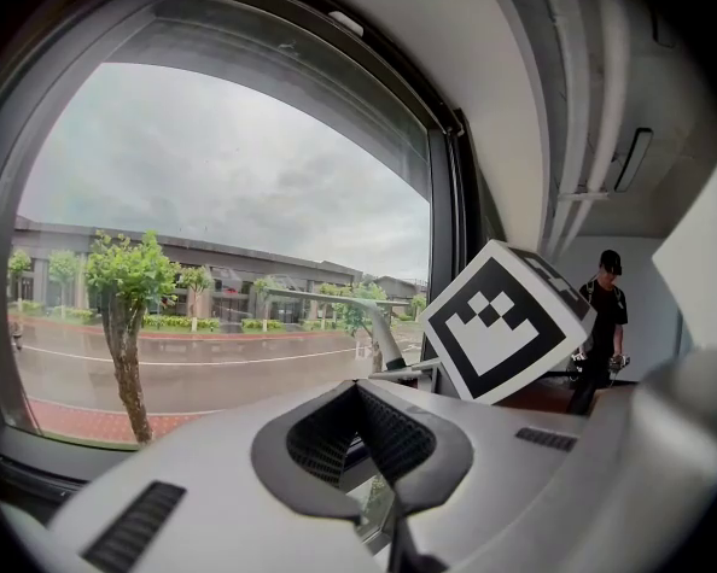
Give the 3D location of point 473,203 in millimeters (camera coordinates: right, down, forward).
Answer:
(301, -218, 411)

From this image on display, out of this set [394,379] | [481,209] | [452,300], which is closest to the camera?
[452,300]

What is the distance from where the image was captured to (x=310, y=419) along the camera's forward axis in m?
0.065

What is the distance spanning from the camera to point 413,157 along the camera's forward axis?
436mm

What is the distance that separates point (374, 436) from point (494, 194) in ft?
4.176

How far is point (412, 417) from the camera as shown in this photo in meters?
0.062

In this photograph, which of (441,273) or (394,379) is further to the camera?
(441,273)

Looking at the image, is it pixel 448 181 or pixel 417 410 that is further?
pixel 448 181

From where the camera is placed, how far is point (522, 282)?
0.223 ft

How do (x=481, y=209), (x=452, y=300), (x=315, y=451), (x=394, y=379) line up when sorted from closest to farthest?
(x=315, y=451)
(x=452, y=300)
(x=394, y=379)
(x=481, y=209)

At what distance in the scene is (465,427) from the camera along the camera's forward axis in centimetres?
5.2

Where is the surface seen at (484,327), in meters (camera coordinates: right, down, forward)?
(0.061, 0.020, 0.077)

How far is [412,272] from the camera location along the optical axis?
44.2 cm

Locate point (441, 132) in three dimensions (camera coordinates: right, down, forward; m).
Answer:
(0.254, -0.473, 0.436)

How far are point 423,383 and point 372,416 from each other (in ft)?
0.167

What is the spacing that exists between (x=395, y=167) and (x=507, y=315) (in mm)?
454

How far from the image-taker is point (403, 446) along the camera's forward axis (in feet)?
0.206

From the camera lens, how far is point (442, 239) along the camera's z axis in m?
0.434

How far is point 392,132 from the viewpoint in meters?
0.384

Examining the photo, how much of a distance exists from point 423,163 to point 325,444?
618mm

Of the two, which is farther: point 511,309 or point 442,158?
point 442,158

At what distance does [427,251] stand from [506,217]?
1.157 m
